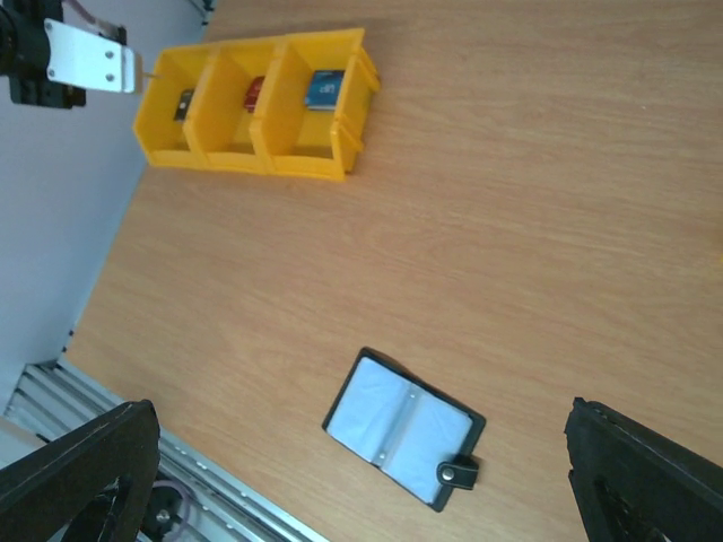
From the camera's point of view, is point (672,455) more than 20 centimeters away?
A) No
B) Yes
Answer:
A
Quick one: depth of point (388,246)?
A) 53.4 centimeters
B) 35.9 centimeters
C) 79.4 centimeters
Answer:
A
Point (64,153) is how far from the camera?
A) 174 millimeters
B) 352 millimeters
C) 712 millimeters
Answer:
C
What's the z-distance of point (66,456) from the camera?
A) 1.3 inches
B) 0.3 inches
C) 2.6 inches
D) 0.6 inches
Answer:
C
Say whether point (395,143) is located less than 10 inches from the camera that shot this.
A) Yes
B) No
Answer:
B
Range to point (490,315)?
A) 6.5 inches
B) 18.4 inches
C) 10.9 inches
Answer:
B
